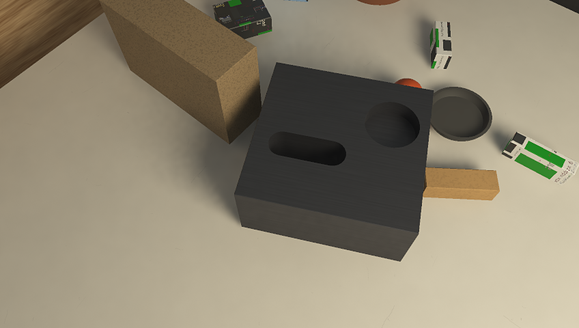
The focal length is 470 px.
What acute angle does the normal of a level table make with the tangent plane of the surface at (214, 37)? 90°
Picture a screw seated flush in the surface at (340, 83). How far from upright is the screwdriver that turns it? 0°
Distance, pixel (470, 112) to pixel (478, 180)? 102 millimetres
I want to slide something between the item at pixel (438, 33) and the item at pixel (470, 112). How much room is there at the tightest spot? 35 millimetres
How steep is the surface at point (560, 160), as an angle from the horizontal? 0°
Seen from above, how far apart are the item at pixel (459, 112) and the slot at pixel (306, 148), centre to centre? 194 millimetres
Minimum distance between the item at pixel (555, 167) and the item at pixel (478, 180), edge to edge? 38 millimetres
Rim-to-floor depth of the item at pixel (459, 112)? 9 millimetres
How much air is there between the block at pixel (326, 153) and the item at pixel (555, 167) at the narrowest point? 94 millimetres
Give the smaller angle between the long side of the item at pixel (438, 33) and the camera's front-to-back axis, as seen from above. 7°
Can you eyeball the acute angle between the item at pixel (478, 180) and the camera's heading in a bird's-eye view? 87°
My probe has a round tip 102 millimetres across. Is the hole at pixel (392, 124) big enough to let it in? no
